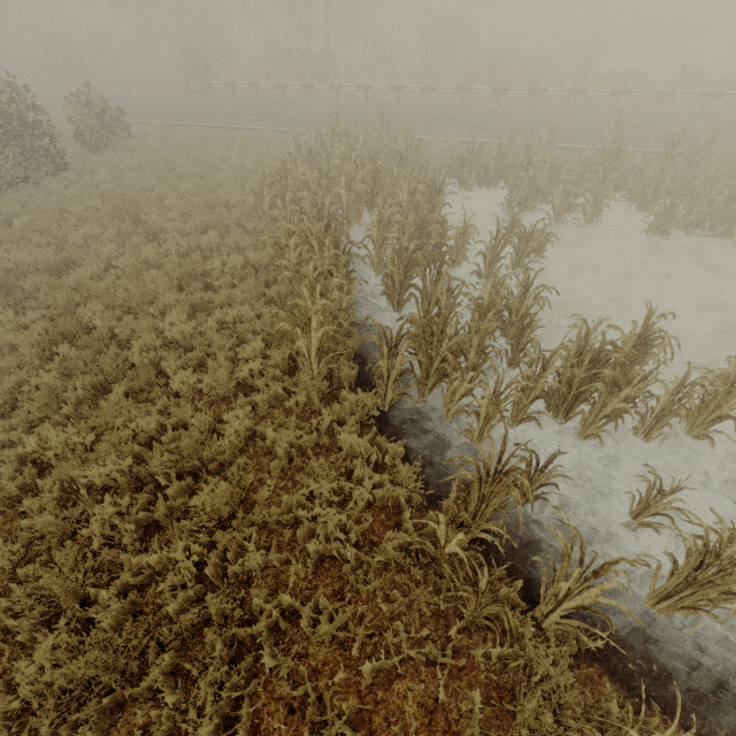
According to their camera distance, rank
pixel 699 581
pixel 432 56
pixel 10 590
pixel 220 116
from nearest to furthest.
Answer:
pixel 699 581 → pixel 10 590 → pixel 220 116 → pixel 432 56

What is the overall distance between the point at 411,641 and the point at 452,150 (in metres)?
15.8

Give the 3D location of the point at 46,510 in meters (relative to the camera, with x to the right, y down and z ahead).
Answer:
(-4.14, 1.83, 4.74)

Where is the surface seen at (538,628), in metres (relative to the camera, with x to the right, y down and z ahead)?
(1.86, 2.84, 4.01)

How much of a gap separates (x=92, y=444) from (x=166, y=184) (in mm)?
10750

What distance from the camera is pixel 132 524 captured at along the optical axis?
4.46 metres

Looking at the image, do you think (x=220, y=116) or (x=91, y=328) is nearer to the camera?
(x=91, y=328)

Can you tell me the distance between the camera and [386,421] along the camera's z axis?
606 centimetres

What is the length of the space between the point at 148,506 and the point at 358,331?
15.0ft

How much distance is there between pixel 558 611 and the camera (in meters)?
3.72

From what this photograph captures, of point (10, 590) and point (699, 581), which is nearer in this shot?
point (699, 581)

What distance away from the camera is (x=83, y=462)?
18.4 feet

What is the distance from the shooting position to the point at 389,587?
4.34 meters

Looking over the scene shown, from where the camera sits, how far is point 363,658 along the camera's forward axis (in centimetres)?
388

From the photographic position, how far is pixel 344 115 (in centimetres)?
1983

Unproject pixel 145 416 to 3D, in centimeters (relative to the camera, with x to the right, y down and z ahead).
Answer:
(-366, 80, 605)

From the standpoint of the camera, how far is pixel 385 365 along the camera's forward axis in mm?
5461

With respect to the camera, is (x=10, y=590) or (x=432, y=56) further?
(x=432, y=56)

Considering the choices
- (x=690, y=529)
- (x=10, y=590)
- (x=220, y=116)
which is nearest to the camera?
(x=10, y=590)

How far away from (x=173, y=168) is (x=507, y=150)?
12.9 m

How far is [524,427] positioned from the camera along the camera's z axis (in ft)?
20.1

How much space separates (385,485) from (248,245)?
7147 mm
